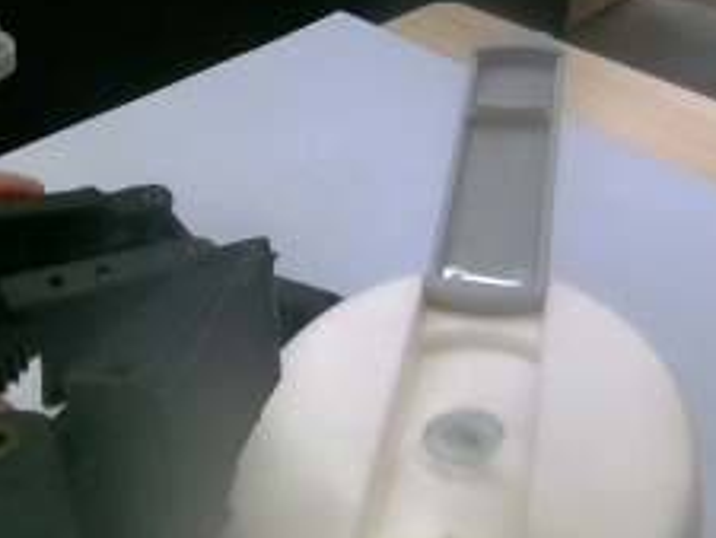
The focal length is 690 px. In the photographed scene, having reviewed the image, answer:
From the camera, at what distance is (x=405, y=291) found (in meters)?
0.14

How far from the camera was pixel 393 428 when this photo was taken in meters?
0.12

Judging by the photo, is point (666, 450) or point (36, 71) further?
point (36, 71)

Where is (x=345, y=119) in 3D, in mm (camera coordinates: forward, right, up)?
(407, -6, 88)

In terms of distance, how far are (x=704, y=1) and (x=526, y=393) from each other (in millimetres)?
1470

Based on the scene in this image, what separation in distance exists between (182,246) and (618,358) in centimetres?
11.6

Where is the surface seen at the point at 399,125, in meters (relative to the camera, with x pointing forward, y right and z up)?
(0.392, 0.025, 0.082)

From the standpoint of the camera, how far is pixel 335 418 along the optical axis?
0.12m

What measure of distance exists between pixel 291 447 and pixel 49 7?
2.345 ft

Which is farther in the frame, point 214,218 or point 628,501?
point 214,218

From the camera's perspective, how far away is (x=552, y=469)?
0.11 metres

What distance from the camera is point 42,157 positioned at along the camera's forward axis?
42.8 centimetres

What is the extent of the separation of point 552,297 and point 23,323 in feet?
0.38

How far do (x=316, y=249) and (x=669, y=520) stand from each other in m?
0.24

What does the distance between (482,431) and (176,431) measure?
0.06 m

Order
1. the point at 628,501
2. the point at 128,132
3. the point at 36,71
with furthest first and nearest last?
the point at 36,71, the point at 128,132, the point at 628,501

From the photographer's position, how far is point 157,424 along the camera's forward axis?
70 millimetres

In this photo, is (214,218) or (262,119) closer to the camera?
(214,218)

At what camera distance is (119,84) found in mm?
792

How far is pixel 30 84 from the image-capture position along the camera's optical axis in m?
0.73

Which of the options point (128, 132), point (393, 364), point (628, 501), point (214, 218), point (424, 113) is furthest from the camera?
point (128, 132)

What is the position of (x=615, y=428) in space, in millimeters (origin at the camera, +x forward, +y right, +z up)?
(109, 42, -26)

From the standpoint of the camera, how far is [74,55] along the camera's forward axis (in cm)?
74.8
